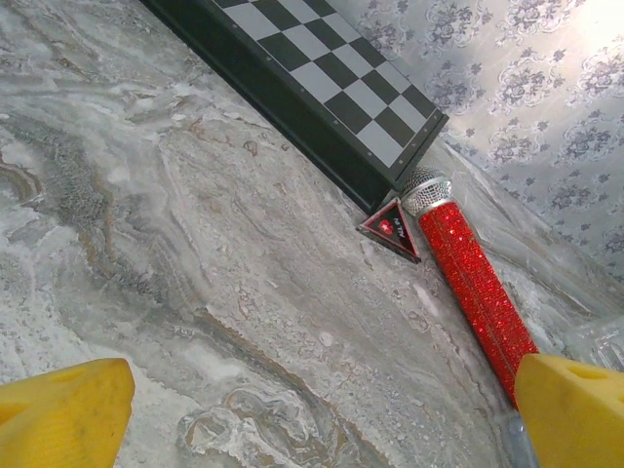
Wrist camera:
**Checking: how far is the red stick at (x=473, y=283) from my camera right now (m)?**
approx. 0.329 meters

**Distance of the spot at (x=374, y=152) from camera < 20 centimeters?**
no

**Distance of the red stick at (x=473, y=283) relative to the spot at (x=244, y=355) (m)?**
approx. 0.206 meters

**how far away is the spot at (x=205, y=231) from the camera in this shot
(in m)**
approx. 0.260 meters

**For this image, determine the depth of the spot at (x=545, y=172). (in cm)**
approx. 52.5 centimeters

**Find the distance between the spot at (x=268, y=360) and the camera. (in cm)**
approx. 23.8 centimeters

